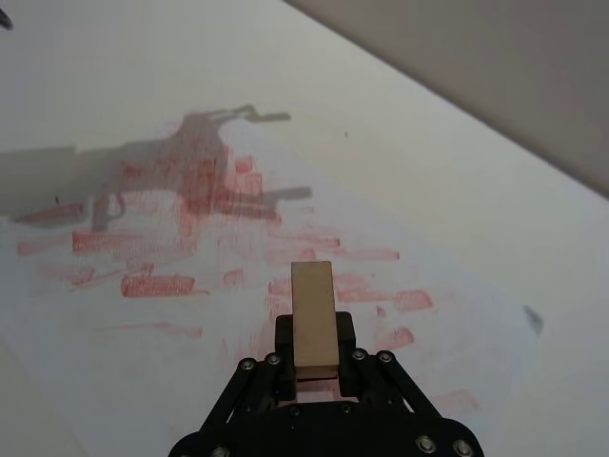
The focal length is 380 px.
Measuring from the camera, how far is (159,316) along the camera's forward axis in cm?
21.3

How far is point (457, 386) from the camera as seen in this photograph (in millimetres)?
195

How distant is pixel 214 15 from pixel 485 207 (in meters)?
0.32

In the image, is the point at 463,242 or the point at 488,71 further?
the point at 488,71

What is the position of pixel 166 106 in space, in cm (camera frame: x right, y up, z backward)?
(-11.6, 10.3, -31.1)

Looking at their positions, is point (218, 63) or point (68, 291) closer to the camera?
point (68, 291)

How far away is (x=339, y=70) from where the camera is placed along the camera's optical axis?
0.34 meters

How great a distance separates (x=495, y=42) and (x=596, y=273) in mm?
195

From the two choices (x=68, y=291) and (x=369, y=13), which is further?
(x=369, y=13)

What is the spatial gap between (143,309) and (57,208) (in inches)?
4.26

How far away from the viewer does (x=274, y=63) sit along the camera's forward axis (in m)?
0.34

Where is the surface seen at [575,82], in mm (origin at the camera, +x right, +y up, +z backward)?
(197, 107, -270)

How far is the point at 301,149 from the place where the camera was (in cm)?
28.8

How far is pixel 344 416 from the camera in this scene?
107 mm

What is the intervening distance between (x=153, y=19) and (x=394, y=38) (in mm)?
244

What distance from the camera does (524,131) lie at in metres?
0.32

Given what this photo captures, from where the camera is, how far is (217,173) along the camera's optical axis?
274 millimetres

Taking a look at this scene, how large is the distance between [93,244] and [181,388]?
11.3 centimetres

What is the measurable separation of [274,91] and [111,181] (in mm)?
151

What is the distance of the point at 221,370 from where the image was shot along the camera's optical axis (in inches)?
7.74

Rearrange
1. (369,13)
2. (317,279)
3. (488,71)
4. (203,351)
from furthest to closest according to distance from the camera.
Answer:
(369,13) > (488,71) > (203,351) > (317,279)

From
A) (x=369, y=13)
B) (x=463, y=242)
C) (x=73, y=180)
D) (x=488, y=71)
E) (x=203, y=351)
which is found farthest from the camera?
(x=369, y=13)

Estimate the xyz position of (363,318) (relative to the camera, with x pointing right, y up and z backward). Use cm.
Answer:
(3.4, -5.2, -21.6)
